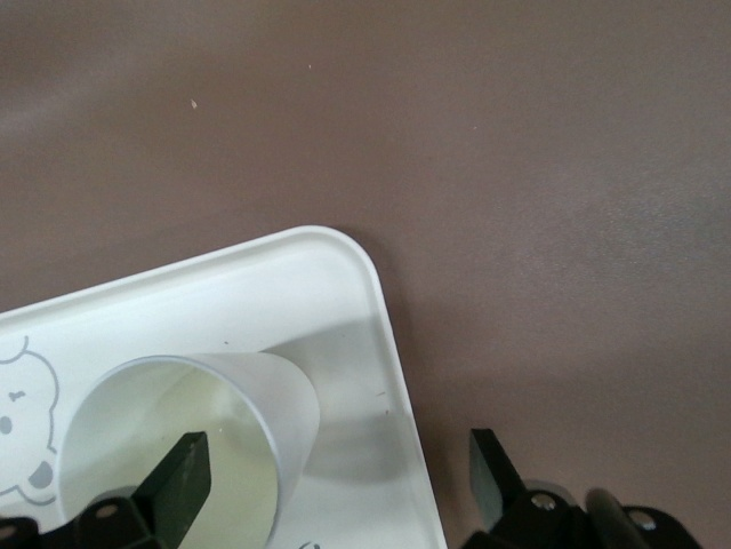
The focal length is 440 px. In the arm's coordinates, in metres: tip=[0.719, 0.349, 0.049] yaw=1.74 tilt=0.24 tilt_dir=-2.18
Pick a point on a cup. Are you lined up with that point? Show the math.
Cup: at (252, 400)
Going straight down, the gripper lands at: (361, 408)
Offset right in the image ≈ -0.020 m
Offset up in the image ≈ 0.020 m
Image right, in the arm's axes = (cos(yaw), sin(yaw)) = (cos(1.74), sin(1.74)) = (-0.168, 0.986)
Image up, in the arm's axes = (-sin(yaw), cos(yaw)) = (-0.986, -0.168)
Move = offset right * image right + offset up * image up = -0.020 * (-0.168, 0.986) + 0.020 * (-0.986, -0.168) = (-0.016, -0.023) m
Target = tip + move = (0.719, 0.349) + (-0.016, -0.023) = (0.703, 0.326) m
Length of the move = sqrt((-0.016)^2 + (-0.023)^2) = 0.028 m
Lined up (within 0.02 m)? 0.028 >= 0.02, so no
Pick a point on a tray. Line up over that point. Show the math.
Tray: at (295, 294)
Going straight down, the gripper lands at: (361, 408)
Offset right in the image ≈ -0.031 m
Offset up in the image ≈ 0.054 m
Image right, in the arm's axes = (cos(yaw), sin(yaw)) = (cos(1.74), sin(1.74)) = (-0.168, 0.986)
Image up, in the arm's axes = (-sin(yaw), cos(yaw)) = (-0.986, -0.168)
Move = offset right * image right + offset up * image up = -0.031 * (-0.168, 0.986) + 0.054 * (-0.986, -0.168) = (-0.048, -0.040) m
Target = tip + move = (0.719, 0.349) + (-0.048, -0.040) = (0.671, 0.309) m
Length of the move = sqrt((-0.048)^2 + (-0.040)^2) = 0.062 m
Lined up to begin with (within 0.02 m)? 0.062 >= 0.02, so no
